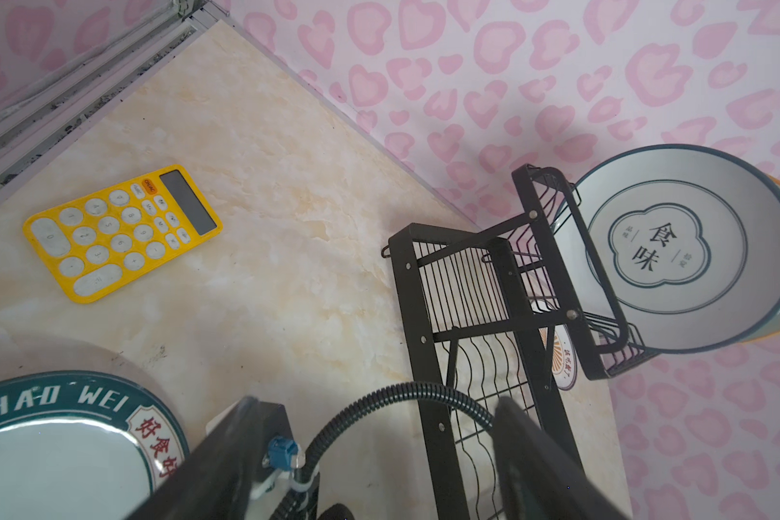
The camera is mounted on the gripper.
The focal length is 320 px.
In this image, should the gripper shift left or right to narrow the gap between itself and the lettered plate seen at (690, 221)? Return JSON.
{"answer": "right"}
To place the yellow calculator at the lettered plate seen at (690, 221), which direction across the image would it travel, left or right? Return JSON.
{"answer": "right"}
